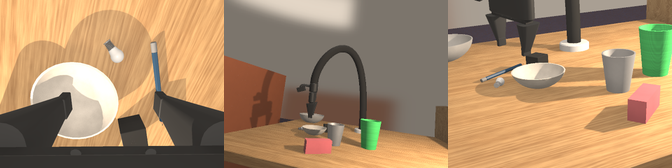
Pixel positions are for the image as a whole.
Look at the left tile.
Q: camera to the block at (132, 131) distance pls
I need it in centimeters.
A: 19.8 cm
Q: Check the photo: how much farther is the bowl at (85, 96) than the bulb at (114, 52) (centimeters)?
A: 3.4 cm
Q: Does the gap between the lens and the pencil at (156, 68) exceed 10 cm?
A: yes
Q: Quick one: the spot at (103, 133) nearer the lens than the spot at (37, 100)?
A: no
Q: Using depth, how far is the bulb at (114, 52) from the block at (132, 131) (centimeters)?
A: 12.0 cm
